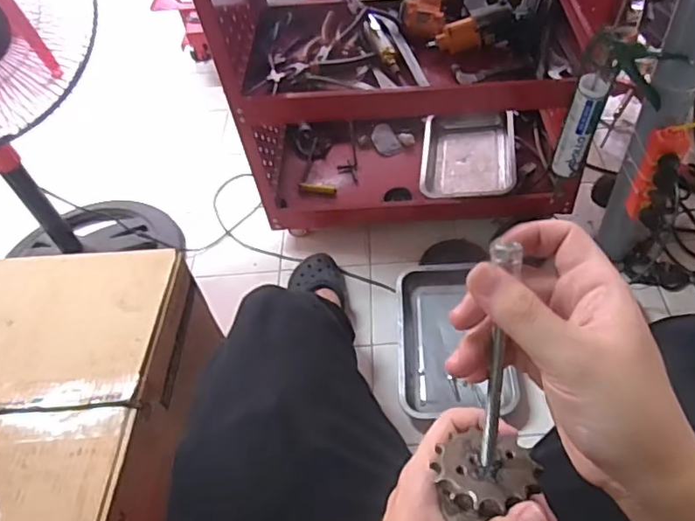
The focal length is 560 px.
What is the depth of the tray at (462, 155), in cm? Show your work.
Edges: (421, 158), (516, 158)
True span parallel to the image plane ~ 22.5 cm
Span in the image = 516 - 421 = 95 px
Distance = focal length * true span / span in the image = 560 * 22.5 / 95 = 132.6 cm
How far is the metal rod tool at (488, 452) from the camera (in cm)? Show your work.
Edges: (505, 240), (493, 466)
True span parallel to the image plane ~ 11.3 cm
Span in the image = sqrt((505 - 493)**2 + (466 - 240)**2) = 226 px
Distance = focal length * true span / span in the image = 560 * 11.3 / 226 = 28.0 cm
